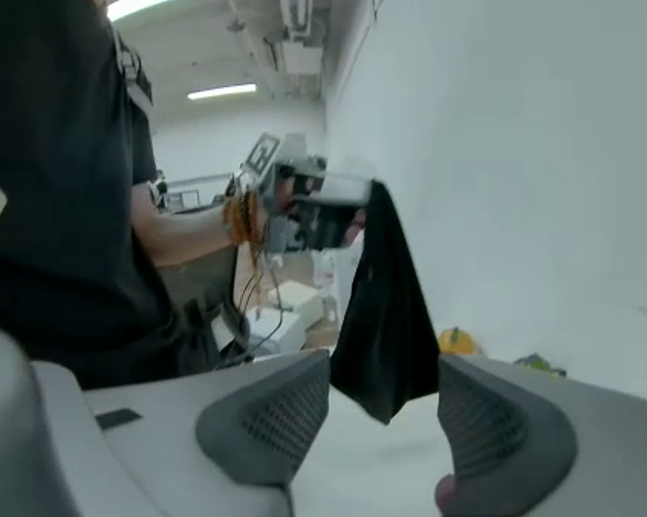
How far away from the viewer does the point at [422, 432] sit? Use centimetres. Approximately 37.3 centimetres.
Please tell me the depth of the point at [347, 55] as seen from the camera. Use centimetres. About 170.6 centimetres from the camera.
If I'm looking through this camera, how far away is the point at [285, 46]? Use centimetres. Depth: 226.1 centimetres.
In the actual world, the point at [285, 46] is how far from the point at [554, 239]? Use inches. roughly 134.5 inches
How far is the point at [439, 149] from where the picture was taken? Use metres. I'd estimate 0.587 metres.
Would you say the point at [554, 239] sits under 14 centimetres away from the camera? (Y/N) N
